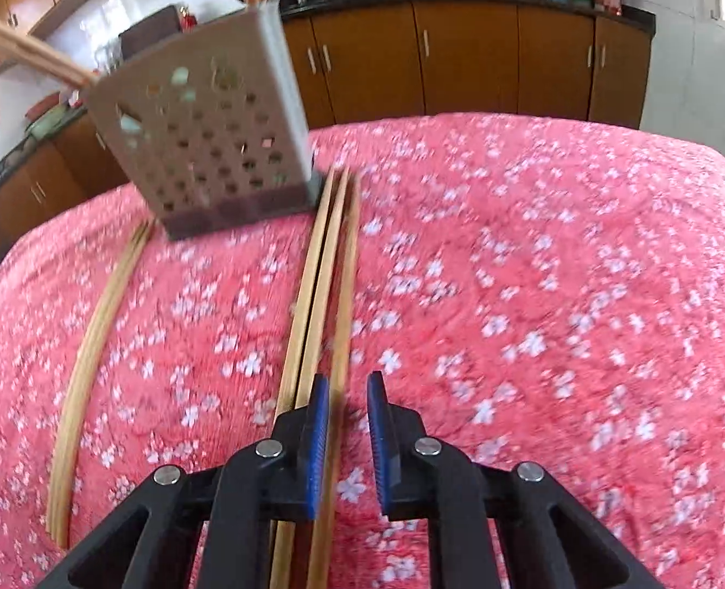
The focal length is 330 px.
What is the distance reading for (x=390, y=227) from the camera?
0.197 metres

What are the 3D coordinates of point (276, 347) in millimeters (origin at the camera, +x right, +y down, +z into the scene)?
(-41, 25, 154)

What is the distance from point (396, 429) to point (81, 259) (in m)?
0.338

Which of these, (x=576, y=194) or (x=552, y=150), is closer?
(x=576, y=194)

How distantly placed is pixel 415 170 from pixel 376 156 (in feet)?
0.130

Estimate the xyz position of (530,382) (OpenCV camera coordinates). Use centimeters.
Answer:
(7.0, 3.6, 12.3)

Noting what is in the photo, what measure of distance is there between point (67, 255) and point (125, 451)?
0.273m

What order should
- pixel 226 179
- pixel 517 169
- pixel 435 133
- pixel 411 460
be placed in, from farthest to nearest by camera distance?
pixel 435 133, pixel 517 169, pixel 226 179, pixel 411 460

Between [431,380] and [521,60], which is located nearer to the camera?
[431,380]

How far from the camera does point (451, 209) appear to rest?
20.1 cm

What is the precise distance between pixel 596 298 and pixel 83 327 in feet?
1.084

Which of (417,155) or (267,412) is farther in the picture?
(417,155)

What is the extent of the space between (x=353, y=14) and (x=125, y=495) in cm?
134.8

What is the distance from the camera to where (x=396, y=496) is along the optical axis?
0.199ft

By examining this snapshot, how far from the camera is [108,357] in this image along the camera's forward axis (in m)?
0.163

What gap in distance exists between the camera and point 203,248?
0.212 m

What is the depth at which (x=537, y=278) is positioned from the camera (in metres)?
0.157

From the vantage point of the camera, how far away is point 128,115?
0.143 m

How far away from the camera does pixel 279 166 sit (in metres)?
0.194

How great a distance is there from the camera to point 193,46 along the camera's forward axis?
0.397 feet

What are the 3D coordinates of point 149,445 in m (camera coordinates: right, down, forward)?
(-0.102, 0.073, 0.125)

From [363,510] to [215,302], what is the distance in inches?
5.28

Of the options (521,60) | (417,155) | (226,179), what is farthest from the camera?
(521,60)
